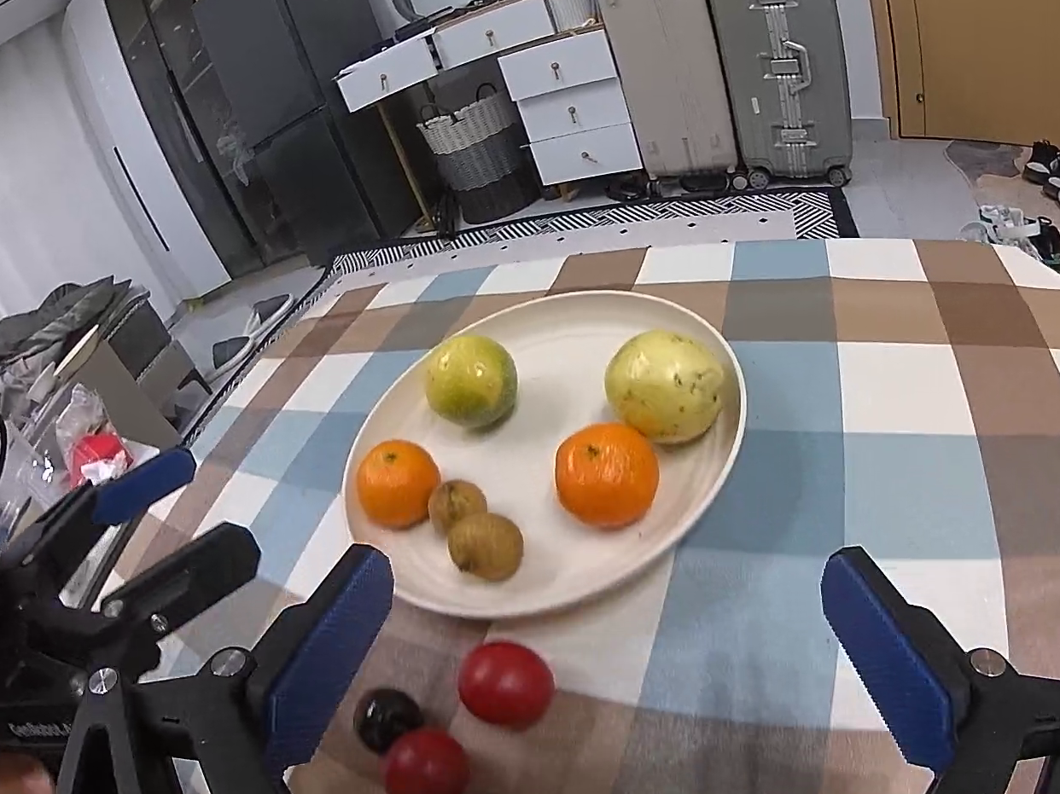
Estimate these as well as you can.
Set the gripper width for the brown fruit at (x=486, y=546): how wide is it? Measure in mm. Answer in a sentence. The brown fruit at (x=486, y=546) measures 30 mm across.
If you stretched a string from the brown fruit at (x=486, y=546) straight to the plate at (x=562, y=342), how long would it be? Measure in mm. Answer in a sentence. A string stretched from the brown fruit at (x=486, y=546) to the plate at (x=562, y=342) would measure 147 mm.
